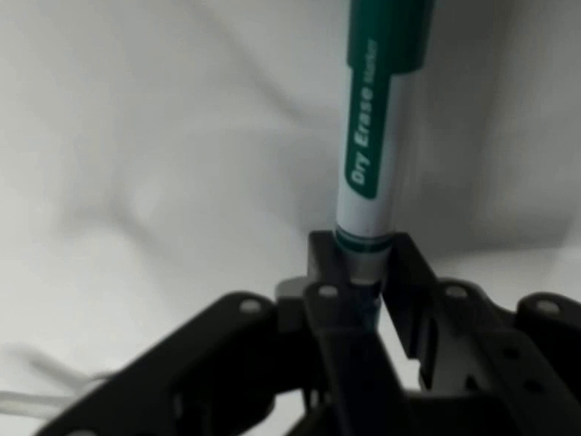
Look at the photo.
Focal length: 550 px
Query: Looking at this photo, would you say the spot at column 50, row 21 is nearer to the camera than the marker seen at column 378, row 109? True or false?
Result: False.
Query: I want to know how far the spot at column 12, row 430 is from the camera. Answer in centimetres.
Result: 30.3
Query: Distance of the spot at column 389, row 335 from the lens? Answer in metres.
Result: 0.199
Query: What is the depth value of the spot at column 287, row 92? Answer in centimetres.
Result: 15.8
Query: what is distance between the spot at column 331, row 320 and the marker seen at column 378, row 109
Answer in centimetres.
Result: 4.7
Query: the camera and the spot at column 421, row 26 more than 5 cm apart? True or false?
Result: True.
